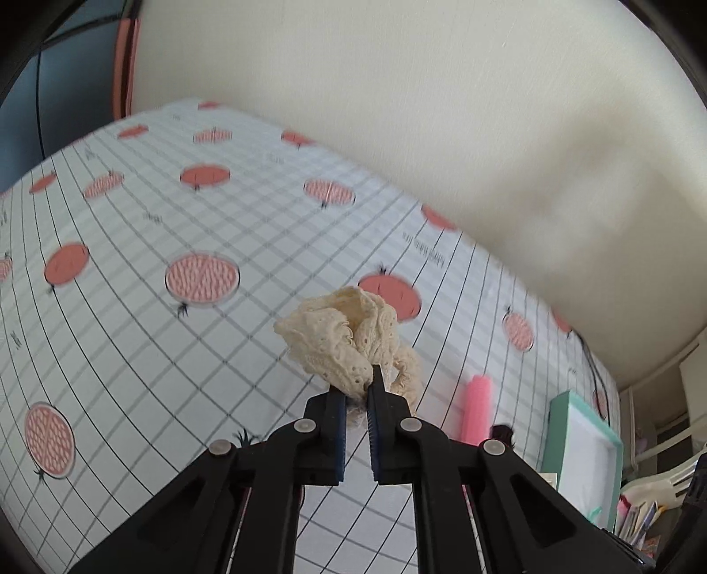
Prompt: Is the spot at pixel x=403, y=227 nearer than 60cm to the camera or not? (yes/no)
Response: Yes.

